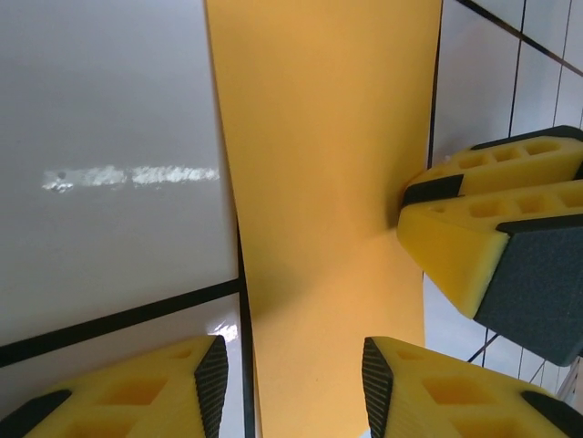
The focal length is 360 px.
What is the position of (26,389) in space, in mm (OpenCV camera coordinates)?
(-50, 32, 68)

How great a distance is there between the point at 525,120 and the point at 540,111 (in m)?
0.034

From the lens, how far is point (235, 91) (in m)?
0.088

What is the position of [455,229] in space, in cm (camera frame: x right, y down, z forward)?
(5.1, 0.3, 11.1)

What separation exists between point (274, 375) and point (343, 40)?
0.348ft

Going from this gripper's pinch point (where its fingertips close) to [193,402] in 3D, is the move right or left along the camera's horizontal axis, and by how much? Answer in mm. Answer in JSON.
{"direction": "left", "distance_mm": 19}

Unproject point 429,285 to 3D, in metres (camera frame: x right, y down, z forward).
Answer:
(0.069, 0.031, 0.176)

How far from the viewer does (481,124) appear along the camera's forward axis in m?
0.190

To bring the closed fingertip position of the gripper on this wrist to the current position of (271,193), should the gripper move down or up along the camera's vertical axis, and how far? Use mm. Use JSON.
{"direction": "up", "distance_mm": 42}

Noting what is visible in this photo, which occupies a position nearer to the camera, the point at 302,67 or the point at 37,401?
the point at 37,401

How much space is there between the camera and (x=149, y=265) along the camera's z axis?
80 millimetres

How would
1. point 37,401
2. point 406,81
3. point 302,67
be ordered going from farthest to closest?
point 406,81, point 302,67, point 37,401

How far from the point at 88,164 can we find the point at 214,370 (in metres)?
0.052

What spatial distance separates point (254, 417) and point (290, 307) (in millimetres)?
35

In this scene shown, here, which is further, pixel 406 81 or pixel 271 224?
pixel 406 81

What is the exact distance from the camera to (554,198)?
0.106m

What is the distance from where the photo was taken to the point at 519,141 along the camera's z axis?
14.2 centimetres

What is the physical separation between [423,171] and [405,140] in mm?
20

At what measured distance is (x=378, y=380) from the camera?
79 mm

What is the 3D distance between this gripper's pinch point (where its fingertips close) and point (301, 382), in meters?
0.035

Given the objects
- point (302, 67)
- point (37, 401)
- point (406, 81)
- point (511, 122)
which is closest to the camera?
point (37, 401)

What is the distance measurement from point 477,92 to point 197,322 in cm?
17.5

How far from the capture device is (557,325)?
0.354 feet

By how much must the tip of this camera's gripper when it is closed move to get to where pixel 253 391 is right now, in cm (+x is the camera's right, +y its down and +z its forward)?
(-1.2, 1.7, 1.4)

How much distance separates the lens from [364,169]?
0.127m

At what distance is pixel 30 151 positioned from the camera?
6.3cm
